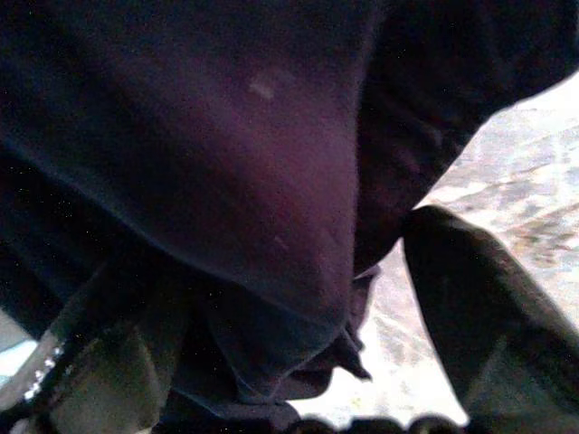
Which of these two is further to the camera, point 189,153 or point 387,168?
point 387,168

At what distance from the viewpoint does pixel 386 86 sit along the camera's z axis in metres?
0.079

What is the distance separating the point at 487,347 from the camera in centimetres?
6.4

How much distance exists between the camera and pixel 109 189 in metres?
0.060

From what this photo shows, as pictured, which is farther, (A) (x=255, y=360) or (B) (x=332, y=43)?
(A) (x=255, y=360)

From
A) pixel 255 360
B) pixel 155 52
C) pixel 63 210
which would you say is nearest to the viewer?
pixel 155 52

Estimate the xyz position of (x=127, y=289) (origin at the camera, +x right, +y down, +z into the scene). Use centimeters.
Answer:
(-2.9, 1.4, 6.5)

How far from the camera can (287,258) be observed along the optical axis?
61 millimetres

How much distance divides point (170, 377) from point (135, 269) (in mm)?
27

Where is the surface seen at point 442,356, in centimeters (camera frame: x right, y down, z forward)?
(3.2, 3.0, 7.6)

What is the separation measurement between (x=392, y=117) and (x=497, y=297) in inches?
1.59

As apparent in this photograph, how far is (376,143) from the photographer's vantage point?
0.080 metres

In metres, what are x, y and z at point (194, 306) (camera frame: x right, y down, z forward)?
(-0.023, 0.022, 0.088)

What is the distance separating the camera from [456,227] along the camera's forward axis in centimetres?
7.5

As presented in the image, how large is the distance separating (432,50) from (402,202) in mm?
35

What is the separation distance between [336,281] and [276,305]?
1.3 cm

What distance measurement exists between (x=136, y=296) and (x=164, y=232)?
13mm

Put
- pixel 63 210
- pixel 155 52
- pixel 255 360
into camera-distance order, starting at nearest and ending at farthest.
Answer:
pixel 155 52 → pixel 63 210 → pixel 255 360

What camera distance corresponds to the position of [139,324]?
63mm

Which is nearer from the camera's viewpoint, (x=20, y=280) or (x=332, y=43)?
(x=332, y=43)

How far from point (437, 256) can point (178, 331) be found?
0.059 meters

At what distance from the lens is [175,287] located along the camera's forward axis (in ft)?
0.248

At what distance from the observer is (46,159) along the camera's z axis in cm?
6.0
